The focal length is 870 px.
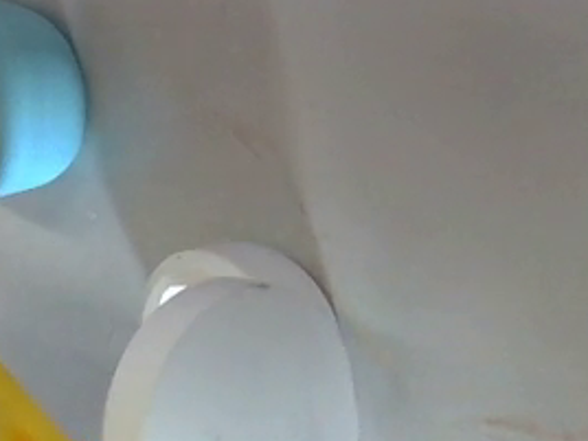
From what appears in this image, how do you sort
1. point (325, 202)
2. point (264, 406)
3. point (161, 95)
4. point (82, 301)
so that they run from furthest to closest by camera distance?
point (82, 301)
point (161, 95)
point (325, 202)
point (264, 406)

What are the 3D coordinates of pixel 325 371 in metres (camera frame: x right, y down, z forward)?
(0.005, 0.023, 0.130)

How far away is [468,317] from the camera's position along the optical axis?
0.13 m

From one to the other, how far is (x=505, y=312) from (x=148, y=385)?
0.05 meters

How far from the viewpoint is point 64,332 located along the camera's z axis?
0.21 m

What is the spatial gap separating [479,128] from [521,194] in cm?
1.1

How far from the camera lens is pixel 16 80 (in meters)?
0.17

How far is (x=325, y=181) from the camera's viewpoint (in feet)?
0.47

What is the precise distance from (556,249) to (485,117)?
20 millimetres

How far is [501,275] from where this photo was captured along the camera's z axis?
0.406ft

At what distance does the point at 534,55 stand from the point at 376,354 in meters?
0.05

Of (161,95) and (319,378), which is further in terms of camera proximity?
(161,95)

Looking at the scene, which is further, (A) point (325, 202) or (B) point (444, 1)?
(A) point (325, 202)

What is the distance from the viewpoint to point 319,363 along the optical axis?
0.13 meters

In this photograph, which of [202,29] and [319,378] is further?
[202,29]

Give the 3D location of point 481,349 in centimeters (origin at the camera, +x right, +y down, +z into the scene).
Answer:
(2.7, 1.9, 12.8)

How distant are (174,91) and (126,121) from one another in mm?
17

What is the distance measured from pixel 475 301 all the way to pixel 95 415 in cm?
11.4

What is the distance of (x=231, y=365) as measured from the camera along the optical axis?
0.374 feet

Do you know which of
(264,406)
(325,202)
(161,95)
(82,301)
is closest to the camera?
(264,406)

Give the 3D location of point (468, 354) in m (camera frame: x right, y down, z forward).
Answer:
(0.025, 0.020, 0.129)

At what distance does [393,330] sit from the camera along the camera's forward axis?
13.8cm

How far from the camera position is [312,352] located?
5.06 inches
